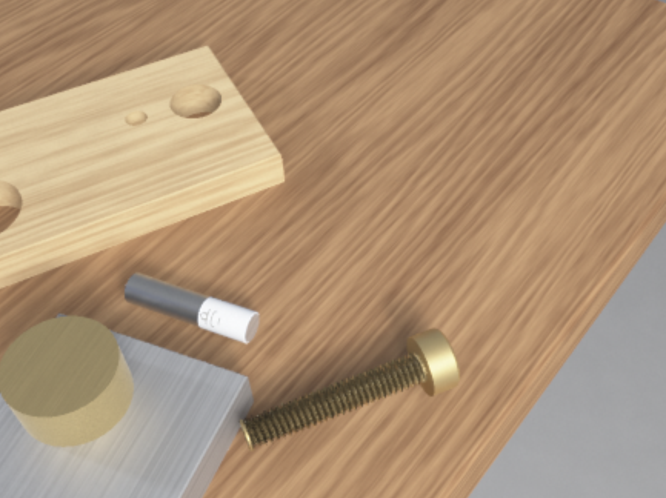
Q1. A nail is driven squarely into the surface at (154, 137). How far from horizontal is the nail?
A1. Approx. 90°.

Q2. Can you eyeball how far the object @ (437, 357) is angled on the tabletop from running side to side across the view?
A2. Approx. 22°.

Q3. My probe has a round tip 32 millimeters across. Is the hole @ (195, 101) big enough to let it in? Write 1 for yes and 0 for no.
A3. 0

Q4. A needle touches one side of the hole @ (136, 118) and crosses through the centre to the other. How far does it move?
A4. Approx. 8 millimeters.

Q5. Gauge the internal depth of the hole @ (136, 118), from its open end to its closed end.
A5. Approx. 5 millimeters.

